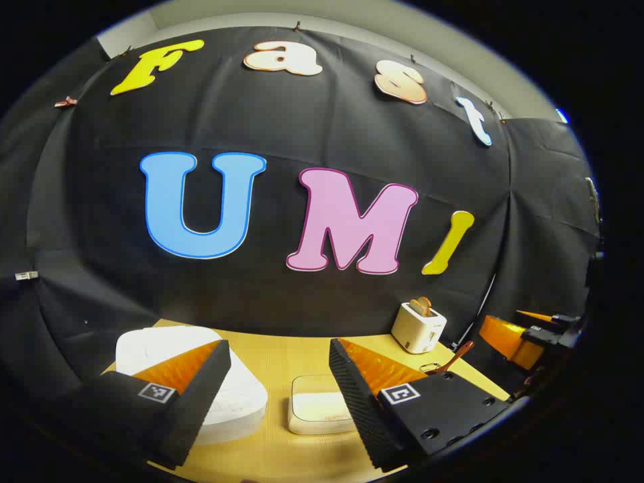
Prompt: Does the table at (x=282, y=355) sit beyond the 100 centimetres mark from the camera? Reply YES or NO.
Response: NO.

Prompt: Find the distance between the point at (x=359, y=129) and the camera. In cm, please. Digits only.
Response: 50.3

Prompt: For the white toaster at (x=418, y=325) and the white rice cooker at (x=238, y=402), which is farther from the camera?
Response: white toaster

Prompt: Which is the more faraway one, the point at (x=242, y=204) or the point at (x=378, y=288)?
Response: point at (x=378, y=288)

Prompt: checking depth order, the point at (x=115, y=285) or the point at (x=359, y=338) nearer the camera?
Response: point at (x=115, y=285)

Prompt: how far away is the point at (x=400, y=337) from the camera in this shot
In cm, please. Digits only.
Response: 73.3

Prompt: What's the camera's distance to the point at (x=288, y=316) in cm? Digits only.
Response: 64.3

